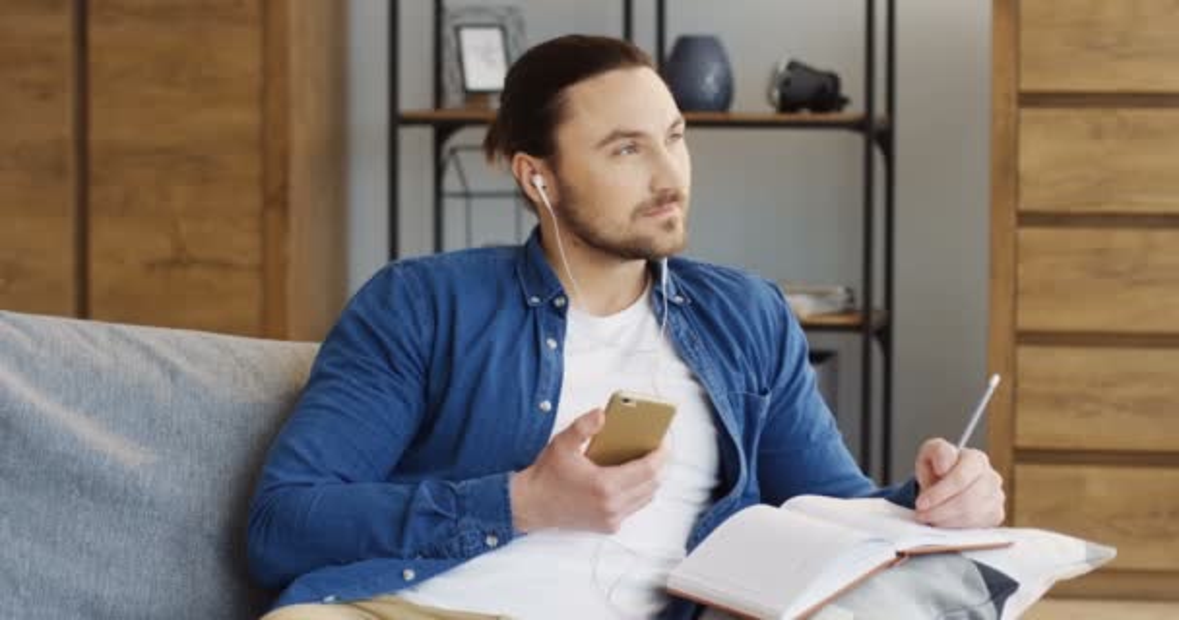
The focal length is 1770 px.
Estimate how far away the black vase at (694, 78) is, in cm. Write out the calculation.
Edge pixels: (698, 34), (698, 112)
Physical size ~ 17.6 cm
Apparent size = 112 - 34 = 78 px
Depth = focal length * physical size / apparent size = 1770 * 17.6 / 78 = 399.4 cm
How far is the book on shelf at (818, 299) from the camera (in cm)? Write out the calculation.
Edge pixels: (785, 299), (854, 299)
Physical size ~ 15.6 cm
Apparent size = 854 - 785 = 69 px
Depth = focal length * physical size / apparent size = 1770 * 15.6 / 69 = 400.2 cm
